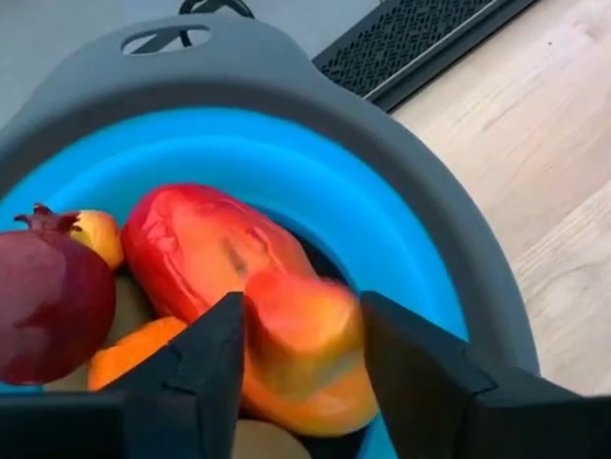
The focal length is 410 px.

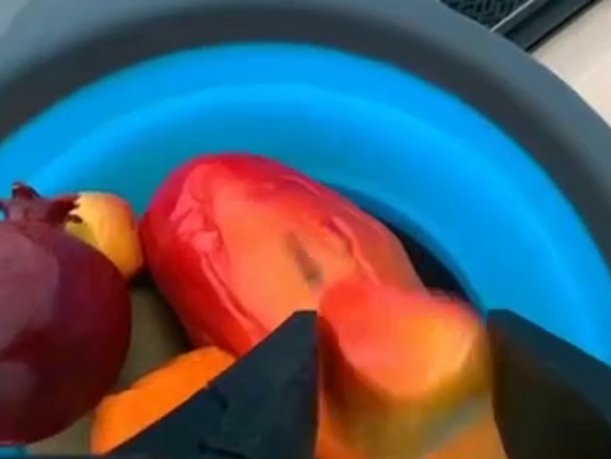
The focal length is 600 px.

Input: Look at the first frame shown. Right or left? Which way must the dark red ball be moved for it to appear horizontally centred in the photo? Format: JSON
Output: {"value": "right"}
